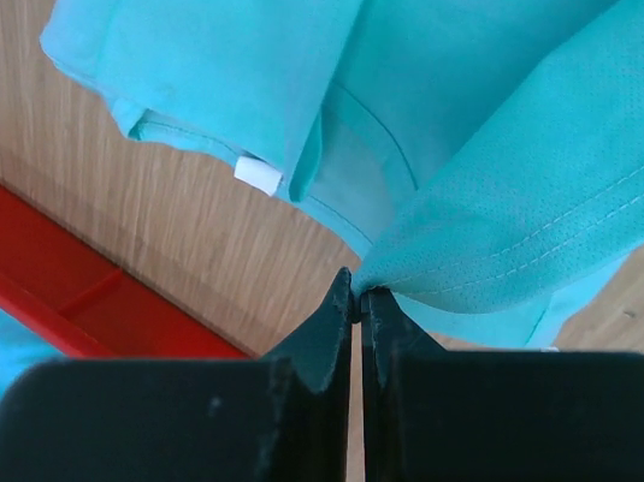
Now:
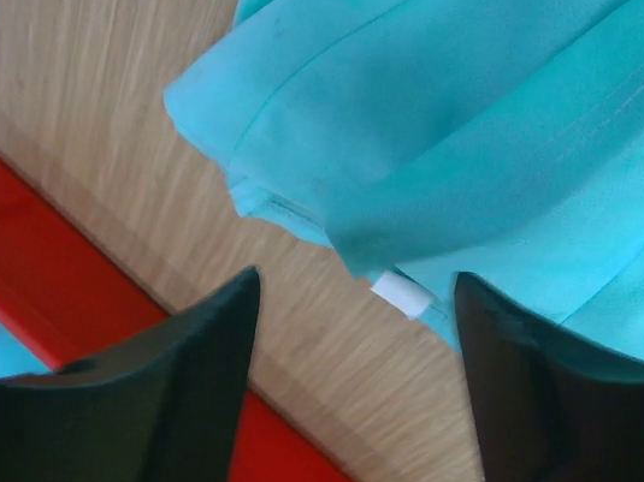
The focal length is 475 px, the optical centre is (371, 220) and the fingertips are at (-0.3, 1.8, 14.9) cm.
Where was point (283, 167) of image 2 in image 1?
[140, 80]
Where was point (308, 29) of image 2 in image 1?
out of view
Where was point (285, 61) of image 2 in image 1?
out of view
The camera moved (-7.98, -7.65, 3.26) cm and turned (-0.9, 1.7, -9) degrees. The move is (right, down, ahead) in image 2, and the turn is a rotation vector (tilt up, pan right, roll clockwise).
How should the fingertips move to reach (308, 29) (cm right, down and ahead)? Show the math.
In image 1: out of view, so can't triangulate
Depth by eye ≈ 18.0 cm
Right of the camera = (x − centre x) × depth ÷ focal length = (308 − 371) × 18.0 ÷ 475 = -2.4 cm
Down from the camera = (y − centre y) × depth ÷ focal length = (29 − 220) × 18.0 ÷ 475 = -7.2 cm
From the fingertips = (right, down, depth) − fingertips = (-2.4, -7.2, 18.0) − (-0.3, 1.8, 14.9) = (-2.1, -9.0, 3.1) cm
Between the fingers? no
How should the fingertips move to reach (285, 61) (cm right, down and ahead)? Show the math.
In image 1: out of view, so can't triangulate
Depth by eye ≈ 18.8 cm
Right of the camera = (x − centre x) × depth ÷ focal length = (285 − 371) × 18.8 ÷ 475 = -3.4 cm
Down from the camera = (y − centre y) × depth ÷ focal length = (61 − 220) × 18.8 ÷ 475 = -6.3 cm
From the fingertips = (right, down, depth) − fingertips = (-3.4, -6.3, 18.8) − (-0.3, 1.8, 14.9) = (-3.1, -8.1, 3.9) cm
Between the fingers? no
